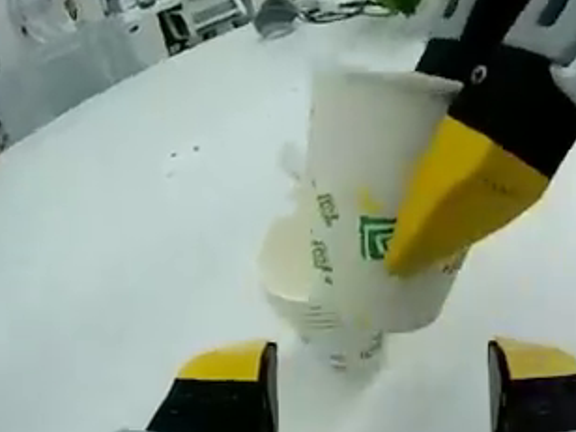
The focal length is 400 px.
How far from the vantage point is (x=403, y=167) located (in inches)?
4.12

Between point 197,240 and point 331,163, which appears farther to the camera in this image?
point 197,240

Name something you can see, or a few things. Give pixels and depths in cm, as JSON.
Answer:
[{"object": "round white table", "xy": [107, 236], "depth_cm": 45.4}]

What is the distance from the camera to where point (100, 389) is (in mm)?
293

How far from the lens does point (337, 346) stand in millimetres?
219

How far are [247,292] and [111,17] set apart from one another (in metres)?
0.96

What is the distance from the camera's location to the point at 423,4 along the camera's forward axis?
70.3cm

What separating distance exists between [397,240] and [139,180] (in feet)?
1.64

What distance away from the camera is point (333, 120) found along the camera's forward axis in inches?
4.44

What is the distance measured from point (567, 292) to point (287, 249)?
0.702ft

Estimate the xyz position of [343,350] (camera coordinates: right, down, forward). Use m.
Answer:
(0.029, 0.079, 0.222)

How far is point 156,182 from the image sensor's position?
0.52 meters

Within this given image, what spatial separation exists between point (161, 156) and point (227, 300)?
31.5 cm

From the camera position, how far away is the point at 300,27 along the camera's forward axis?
0.98 m

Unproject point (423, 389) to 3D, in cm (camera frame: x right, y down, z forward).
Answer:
(8.2, 11.8, 23.4)

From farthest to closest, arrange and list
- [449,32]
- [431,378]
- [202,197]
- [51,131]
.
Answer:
[51,131]
[202,197]
[431,378]
[449,32]

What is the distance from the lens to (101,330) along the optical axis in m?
0.34
